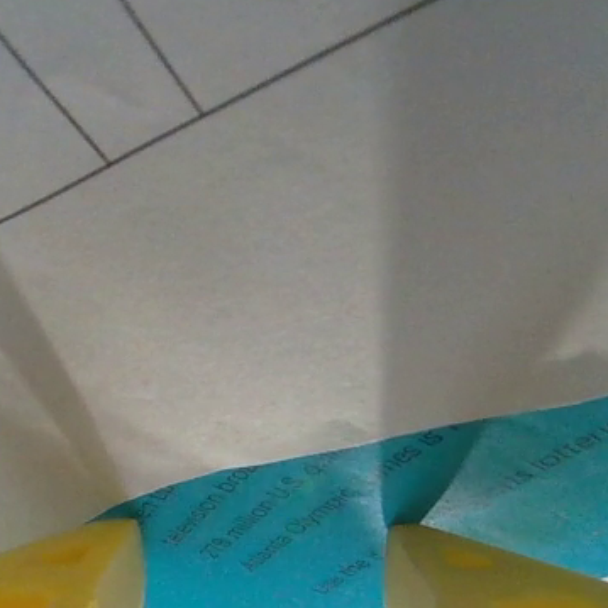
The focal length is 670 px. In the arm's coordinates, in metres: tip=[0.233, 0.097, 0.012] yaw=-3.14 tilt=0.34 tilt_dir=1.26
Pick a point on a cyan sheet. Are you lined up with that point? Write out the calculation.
Cyan sheet: at (598, 468)
Going straight down, the gripper lands at: (265, 550)
Error right in the picture ≈ 0.041 m
Error up in the picture ≈ 0.018 m
Picture right, in the arm's axes = (cos(yaw), sin(yaw)) = (cos(-3.14), sin(-3.14)) = (-1.000, -0.002)
Picture up, in the arm's axes = (-sin(yaw), cos(yaw)) = (0.002, -1.000)
Move = error right × picture right + error up × picture up = 0.041 × (-1.000, -0.002) + 0.018 × (0.002, -1.000) = (-0.041, -0.018) m
New position = tip + move = (0.233, 0.097) + (-0.041, -0.018) = (0.192, 0.079) m
Distance to move = √((-0.041)² + (-0.018)²) = 0.045 m
Lined up (within 0.02 m)? 0.045 ≥ 0.02, so no
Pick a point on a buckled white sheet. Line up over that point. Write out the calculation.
Buckled white sheet: at (361, 246)
Going straight down, the gripper lands at: (265, 550)
Error right in the picture ≈ 0.008 m
Error up in the picture ≈ 0.050 m
Picture right, in the arm's axes = (cos(yaw), sin(yaw)) = (cos(-3.14), sin(-3.14)) = (-1.000, -0.002)
Picture up, in the arm's axes = (-sin(yaw), cos(yaw)) = (0.002, -1.000)
Move = error right × picture right + error up × picture up = 0.008 × (-1.000, -0.002) + 0.050 × (0.002, -1.000) = (-0.008, -0.050) m
New position = tip + move = (0.233, 0.097) + (-0.008, -0.050) = (0.225, 0.047) m
Distance to move = √((-0.008)² + (-0.050)²) = 0.051 m
Lined up before moving (within 0.02 m)? 0.051 ≥ 0.02, so no
